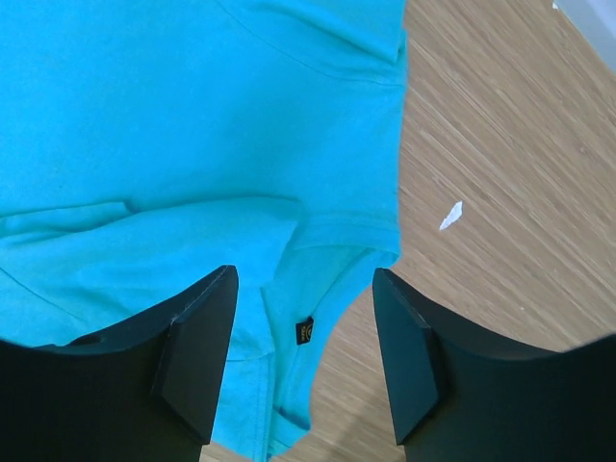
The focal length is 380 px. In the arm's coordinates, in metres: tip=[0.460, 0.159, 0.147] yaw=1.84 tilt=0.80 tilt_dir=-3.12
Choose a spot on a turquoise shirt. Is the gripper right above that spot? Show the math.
Turquoise shirt: pixel (185, 139)
Spot straight below the gripper: (264, 239)
Error right in the picture ≈ -0.051 m
Error up in the picture ≈ 0.068 m
Picture right, in the arm's axes = (cos(yaw), sin(yaw)) = (cos(1.84), sin(1.84)) = (-0.266, 0.964)
Picture up, in the arm's axes = (-sin(yaw), cos(yaw)) = (-0.964, -0.266)
Move = error right × picture right + error up × picture up = -0.051 × (-0.266, 0.964) + 0.068 × (-0.964, -0.266) = (-0.052, -0.067) m
Goal = tip + move = (0.460, 0.159) + (-0.052, -0.067) = (0.408, 0.092) m
Distance to move = √((-0.052)² + (-0.067)²) = 0.085 m
Lined up (within 0.02 m)? 0.085 ≥ 0.02, so no
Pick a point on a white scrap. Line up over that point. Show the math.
White scrap: pixel (454, 216)
Spot straight below the gripper: (264, 239)
Error right in the picture ≈ 0.159 m
Error up in the picture ≈ 0.014 m
Picture right, in the arm's axes = (cos(yaw), sin(yaw)) = (cos(1.84), sin(1.84)) = (-0.266, 0.964)
Picture up, in the arm's axes = (-sin(yaw), cos(yaw)) = (-0.964, -0.266)
Move = error right × picture right + error up × picture up = 0.159 × (-0.266, 0.964) + 0.014 × (-0.964, -0.266) = (-0.056, 0.150) m
Goal = tip + move = (0.460, 0.159) + (-0.056, 0.150) = (0.404, 0.309) m
Distance to move = √((-0.056)² + 0.150²) = 0.160 m
Lined up before moving (within 0.02 m)? 0.160 ≥ 0.02, so no
